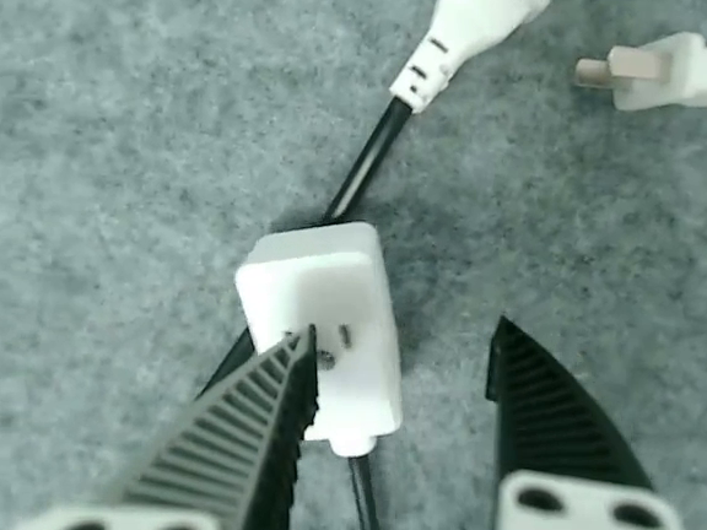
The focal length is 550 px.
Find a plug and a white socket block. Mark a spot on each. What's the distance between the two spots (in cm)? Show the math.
Plug: pixel (672, 71), depth ~ 12.2 cm
White socket block: pixel (317, 275), depth ~ 11.5 cm
Offset in the image plane ~ 8.9 cm
Depth offset = 12.2 - 11.5 = 0.7 cm
Total distance = sqrt(offset in the image plane**2 + depth offset**2) = sqrt(8.9**2 + 0.7**2) = 8.9 cm
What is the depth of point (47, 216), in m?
0.132
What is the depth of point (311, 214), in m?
0.138
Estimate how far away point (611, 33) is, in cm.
13.7
